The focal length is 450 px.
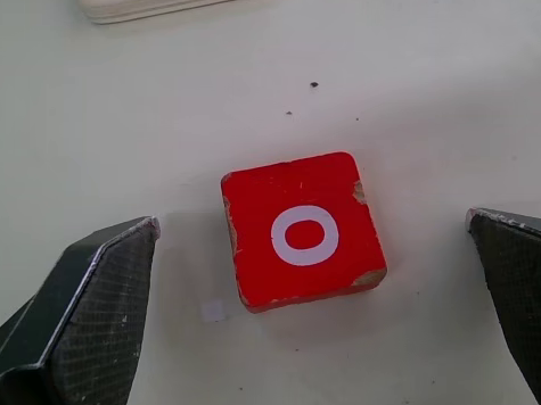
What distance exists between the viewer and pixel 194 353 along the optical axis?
97 mm

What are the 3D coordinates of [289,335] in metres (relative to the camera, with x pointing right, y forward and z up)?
(0.004, 0.097, -0.029)

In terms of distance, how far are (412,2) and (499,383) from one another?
0.331ft

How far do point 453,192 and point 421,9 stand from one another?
5.6cm

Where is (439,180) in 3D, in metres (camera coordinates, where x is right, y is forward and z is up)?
(0.040, 0.106, 0.005)

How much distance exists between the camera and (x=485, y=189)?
0.104 meters

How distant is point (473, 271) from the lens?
9.7 centimetres

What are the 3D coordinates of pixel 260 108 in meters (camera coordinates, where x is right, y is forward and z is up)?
(-0.003, 0.118, 0.025)

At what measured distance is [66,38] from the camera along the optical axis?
132 millimetres

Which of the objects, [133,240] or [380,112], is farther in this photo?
[380,112]

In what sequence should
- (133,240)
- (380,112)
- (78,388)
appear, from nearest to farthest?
1. (78,388)
2. (133,240)
3. (380,112)

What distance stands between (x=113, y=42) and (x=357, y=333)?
0.339 feet

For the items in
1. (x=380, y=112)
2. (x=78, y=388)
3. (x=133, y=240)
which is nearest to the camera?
(x=78, y=388)

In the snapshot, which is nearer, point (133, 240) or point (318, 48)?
point (133, 240)

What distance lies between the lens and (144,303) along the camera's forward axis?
90 mm

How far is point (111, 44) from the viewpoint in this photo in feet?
0.423

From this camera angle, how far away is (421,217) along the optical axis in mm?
103

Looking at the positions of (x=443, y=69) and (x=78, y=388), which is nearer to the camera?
(x=78, y=388)

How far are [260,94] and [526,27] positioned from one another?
0.074 m

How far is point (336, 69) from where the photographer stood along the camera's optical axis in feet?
0.394

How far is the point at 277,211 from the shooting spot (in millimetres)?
96
